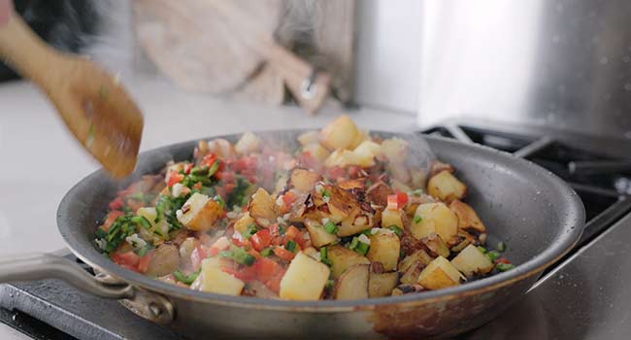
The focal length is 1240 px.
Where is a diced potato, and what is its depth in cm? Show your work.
Location: (304, 279)
Edge pixels: (281, 297), (323, 263)
Size in the image = sqrt((323 - 281)^2 + (297 - 263)^2) = 54 px
Physical size: about 2.9 cm
Depth = focal length * physical size / size in the image = 1240 * 2.9 / 54 = 66.6 cm
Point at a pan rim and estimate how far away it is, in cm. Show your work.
Location: (348, 304)
Edge pixels: (84, 261), (578, 238)
Size in the image = sqrt((578 - 84)^2 + (261 - 238)^2) = 495 px
Physical size: about 25.7 cm
Depth = focal length * physical size / size in the image = 1240 * 25.7 / 495 = 64.4 cm
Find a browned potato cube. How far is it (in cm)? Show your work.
Location: (439, 275)
Edge pixels: (418, 278), (459, 272)
Size in the image = sqrt((459 - 418)^2 + (278 - 272)^2) = 41 px
Physical size: about 2.3 cm
Depth = focal length * physical size / size in the image = 1240 * 2.3 / 41 = 69.6 cm
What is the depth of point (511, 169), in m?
0.841
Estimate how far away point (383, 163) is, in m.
0.850
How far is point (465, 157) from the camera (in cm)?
88.1
